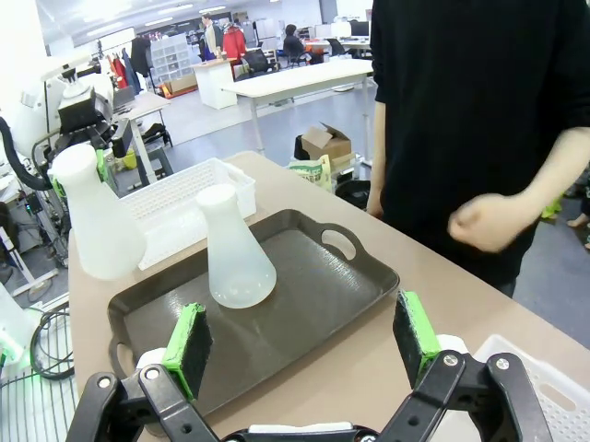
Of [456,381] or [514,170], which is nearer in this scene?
[456,381]

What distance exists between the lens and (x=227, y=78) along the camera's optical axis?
214.80 inches

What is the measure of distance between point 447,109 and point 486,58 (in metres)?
0.100

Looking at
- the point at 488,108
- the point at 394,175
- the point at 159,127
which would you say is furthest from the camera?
the point at 159,127

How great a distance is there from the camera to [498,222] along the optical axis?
387 millimetres

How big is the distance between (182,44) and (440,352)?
7.117 m

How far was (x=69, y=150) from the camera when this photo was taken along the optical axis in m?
0.296

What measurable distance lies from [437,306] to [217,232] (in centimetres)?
31.9

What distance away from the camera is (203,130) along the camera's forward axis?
4579 mm

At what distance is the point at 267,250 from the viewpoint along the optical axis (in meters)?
0.586

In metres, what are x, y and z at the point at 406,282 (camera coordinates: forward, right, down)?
(0.483, 0.167, 0.079)

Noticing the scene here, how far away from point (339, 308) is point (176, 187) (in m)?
0.506

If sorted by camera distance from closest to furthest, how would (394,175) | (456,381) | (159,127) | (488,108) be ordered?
(456,381) → (488,108) → (394,175) → (159,127)

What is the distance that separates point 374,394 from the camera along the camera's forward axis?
345 mm

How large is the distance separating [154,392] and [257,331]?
0.372 metres

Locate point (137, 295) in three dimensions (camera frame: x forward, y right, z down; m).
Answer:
(0.510, -0.265, 0.109)

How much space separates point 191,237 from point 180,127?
15.949ft

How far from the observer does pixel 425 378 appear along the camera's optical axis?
8.5 centimetres

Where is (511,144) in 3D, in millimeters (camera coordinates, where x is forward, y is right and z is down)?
(399, 309, -123)

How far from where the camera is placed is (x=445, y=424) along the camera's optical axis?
293 mm

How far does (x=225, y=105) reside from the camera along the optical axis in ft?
18.524

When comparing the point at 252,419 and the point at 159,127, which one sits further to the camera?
the point at 159,127

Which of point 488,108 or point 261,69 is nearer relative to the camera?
point 488,108
